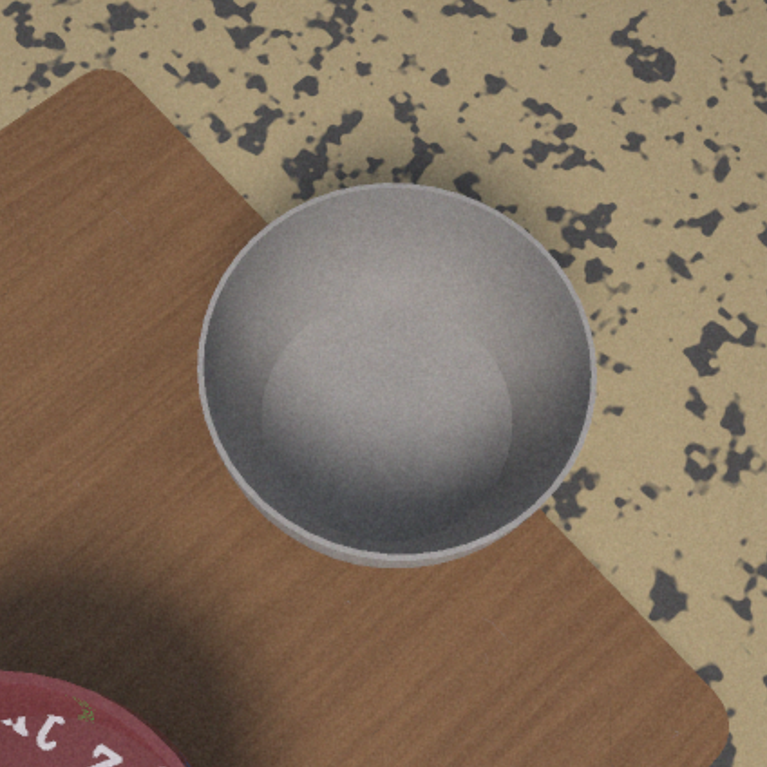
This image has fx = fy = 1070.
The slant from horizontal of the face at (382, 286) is 62°.
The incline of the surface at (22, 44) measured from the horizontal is 0°.
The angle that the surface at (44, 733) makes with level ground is 0°.
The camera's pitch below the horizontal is 71°.
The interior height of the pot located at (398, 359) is 52 mm.
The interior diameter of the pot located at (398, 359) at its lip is 102 mm.
